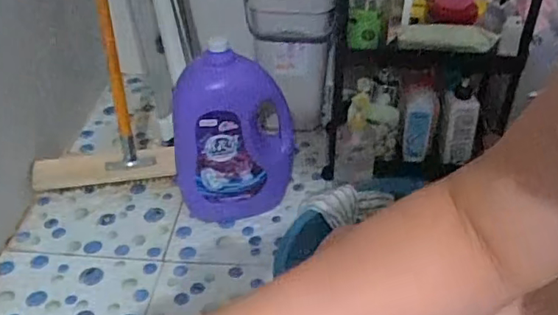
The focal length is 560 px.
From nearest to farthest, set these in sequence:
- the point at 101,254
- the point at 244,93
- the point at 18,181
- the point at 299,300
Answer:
the point at 299,300 < the point at 244,93 < the point at 101,254 < the point at 18,181

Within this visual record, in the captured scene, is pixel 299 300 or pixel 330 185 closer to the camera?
pixel 299 300

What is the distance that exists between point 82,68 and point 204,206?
41.3cm

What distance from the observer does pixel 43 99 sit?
124.6cm

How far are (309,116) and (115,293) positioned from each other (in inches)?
25.97

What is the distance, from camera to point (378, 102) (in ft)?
3.626

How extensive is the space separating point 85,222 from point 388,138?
0.619 m

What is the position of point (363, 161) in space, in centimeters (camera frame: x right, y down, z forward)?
(16.8, 0.7, 109.9)

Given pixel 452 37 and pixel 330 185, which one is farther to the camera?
pixel 330 185

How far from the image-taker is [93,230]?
1099mm

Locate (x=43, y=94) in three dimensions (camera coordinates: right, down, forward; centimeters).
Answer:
(-50.5, -13.5, 123.1)

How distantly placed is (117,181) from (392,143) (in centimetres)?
56.8

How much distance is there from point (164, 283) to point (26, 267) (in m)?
0.245

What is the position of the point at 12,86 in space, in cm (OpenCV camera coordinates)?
(-54.9, -14.7, 119.1)

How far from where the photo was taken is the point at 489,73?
3.534ft

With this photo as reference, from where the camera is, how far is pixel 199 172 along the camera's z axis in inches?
40.05

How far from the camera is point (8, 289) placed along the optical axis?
98.9 cm

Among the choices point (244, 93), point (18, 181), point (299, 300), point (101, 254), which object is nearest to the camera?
point (299, 300)

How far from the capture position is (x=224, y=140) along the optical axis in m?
0.977

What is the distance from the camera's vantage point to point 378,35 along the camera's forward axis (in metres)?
1.023

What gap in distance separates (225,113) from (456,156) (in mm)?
508

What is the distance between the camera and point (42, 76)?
1.192 m
